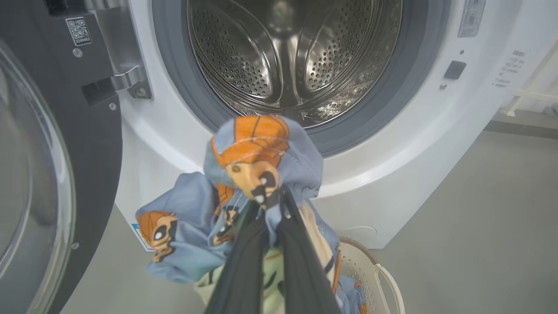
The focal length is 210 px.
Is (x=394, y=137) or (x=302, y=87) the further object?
(x=302, y=87)

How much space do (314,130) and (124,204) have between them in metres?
0.344

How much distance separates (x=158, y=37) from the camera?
0.697 feet

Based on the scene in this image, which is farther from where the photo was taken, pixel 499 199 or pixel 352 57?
pixel 499 199

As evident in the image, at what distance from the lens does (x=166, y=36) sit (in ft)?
0.705

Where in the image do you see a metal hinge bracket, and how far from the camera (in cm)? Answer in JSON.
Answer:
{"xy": [126, 78], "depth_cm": 21.8}

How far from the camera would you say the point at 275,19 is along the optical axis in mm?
486

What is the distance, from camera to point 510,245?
1.953ft

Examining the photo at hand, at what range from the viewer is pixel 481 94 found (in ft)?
0.905

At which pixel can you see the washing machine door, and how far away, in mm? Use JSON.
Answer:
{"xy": [94, 143], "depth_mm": 196}

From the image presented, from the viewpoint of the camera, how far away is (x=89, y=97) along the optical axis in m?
0.185

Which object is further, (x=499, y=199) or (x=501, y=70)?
(x=499, y=199)

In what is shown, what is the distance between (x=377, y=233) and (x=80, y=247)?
529 mm

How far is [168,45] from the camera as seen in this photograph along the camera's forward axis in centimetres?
22.1

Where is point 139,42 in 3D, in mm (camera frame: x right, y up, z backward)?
(-140, 110, -215)

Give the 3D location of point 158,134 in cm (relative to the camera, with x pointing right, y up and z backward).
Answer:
(-16.1, 2.3, -29.1)

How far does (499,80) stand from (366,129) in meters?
0.174

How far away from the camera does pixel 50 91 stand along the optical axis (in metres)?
0.147

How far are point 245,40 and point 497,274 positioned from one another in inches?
34.16
